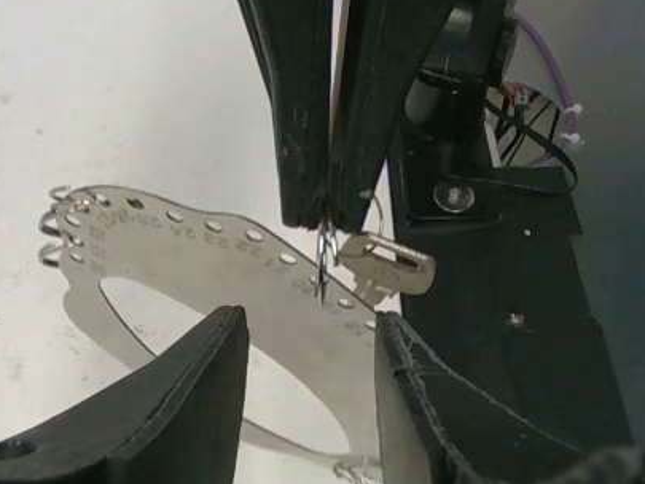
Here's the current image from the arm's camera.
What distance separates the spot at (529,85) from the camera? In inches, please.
23.5 in

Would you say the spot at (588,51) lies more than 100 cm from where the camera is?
nope

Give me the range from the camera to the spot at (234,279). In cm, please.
16.5 cm

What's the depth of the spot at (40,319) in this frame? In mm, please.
470 mm

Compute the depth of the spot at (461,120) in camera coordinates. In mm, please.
520 mm

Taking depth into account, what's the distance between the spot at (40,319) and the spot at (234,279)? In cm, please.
35.2 cm

